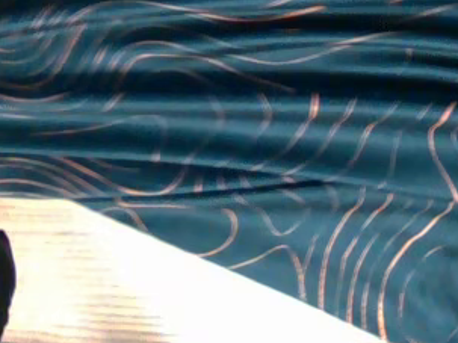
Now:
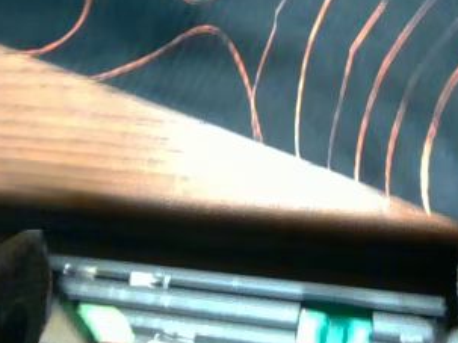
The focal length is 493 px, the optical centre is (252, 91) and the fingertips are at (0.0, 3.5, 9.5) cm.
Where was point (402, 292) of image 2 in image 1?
out of view
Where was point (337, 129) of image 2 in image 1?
[340, 295]
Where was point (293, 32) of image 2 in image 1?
[321, 249]
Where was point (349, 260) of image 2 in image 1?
out of view
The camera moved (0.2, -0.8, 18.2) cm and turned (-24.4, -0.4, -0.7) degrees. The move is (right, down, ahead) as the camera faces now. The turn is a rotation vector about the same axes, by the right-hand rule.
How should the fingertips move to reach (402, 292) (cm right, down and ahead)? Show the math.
Same point in image 1: out of view, so can't triangulate
Estimated depth ≈ 14.8 cm
Right of the camera = (x - centre x) × depth / focal length = (402 - 252) × 14.8 / 493 = 4.5 cm
Down from the camera = (y - centre y) × depth / focal length = (292 - 91) × 14.8 / 493 = 6.0 cm
Offset = (right, down, depth) - fingertips = (4.5, 6.0, 14.8) - (0.0, 3.5, 9.5) = (4.5, 2.5, 5.3) cm
Between the fingers? no
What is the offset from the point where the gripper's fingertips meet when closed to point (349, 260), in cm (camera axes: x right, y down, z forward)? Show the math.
Same point in image 1: out of view, so can't triangulate
Estimated depth ≈ 16.0 cm
Right of the camera = (x - centre x) × depth / focal length = (349 - 252) × 16.0 / 493 = 3.1 cm
Down from the camera = (y - centre y) × depth / focal length = (260 - 91) × 16.0 / 493 = 5.5 cm
Offset = (right, down, depth) - fingertips = (3.1, 5.5, 16.0) - (0.0, 3.5, 9.5) = (3.1, 2.0, 6.5) cm
Between the fingers? no
